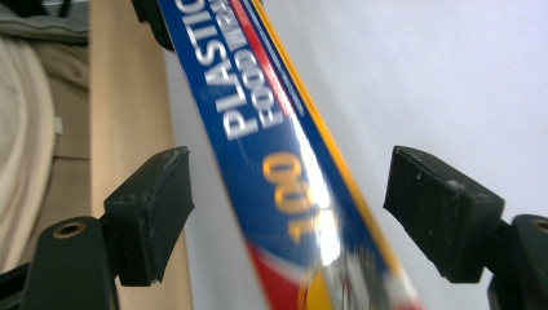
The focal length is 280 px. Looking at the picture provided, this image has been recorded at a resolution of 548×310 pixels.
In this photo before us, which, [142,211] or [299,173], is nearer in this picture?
[142,211]

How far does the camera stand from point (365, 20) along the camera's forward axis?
0.293 meters

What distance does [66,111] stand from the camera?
0.263 m

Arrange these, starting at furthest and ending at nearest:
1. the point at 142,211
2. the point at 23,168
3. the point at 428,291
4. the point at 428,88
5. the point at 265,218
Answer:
the point at 428,88 > the point at 23,168 > the point at 428,291 > the point at 265,218 > the point at 142,211

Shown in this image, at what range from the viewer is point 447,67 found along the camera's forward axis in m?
0.274

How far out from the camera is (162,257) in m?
0.077

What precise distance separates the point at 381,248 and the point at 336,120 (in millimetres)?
153

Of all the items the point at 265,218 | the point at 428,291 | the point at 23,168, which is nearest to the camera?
the point at 265,218

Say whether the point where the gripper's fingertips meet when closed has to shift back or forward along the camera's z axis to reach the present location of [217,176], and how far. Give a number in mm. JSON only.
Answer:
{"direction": "forward", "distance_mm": 108}

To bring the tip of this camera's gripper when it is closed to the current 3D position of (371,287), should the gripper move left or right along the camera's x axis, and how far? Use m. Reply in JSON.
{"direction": "right", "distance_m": 0.028}

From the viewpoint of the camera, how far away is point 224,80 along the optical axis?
0.128 metres

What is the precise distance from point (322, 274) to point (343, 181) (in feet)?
0.120

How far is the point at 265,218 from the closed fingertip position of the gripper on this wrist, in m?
0.022

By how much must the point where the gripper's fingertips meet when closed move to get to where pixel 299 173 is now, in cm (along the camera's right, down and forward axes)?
(0.2, 0.1, 0.2)

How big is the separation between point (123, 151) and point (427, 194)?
0.234 meters

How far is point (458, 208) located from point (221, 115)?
0.092 meters

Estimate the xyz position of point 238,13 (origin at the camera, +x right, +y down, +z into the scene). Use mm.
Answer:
(-17, -69, 137)

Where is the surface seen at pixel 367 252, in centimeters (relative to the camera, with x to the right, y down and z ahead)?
(3.6, 3.7, 10.7)

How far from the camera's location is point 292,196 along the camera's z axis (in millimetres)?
112

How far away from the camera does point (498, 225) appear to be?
0.068 m

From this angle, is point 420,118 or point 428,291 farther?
point 420,118

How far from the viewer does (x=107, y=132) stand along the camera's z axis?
24.5 cm

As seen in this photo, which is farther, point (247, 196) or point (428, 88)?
point (428, 88)

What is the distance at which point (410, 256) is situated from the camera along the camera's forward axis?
0.204 metres

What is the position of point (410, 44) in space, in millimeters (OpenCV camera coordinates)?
(139, -112, 283)

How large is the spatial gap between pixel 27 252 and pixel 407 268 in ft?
0.918
